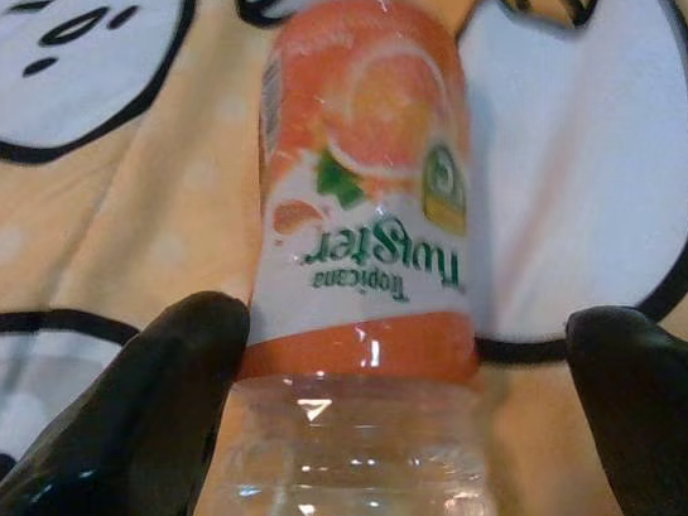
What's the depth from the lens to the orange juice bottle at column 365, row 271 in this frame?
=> 0.096 m.
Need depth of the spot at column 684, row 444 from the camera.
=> 0.064 m.
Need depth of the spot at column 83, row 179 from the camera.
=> 0.157 m.
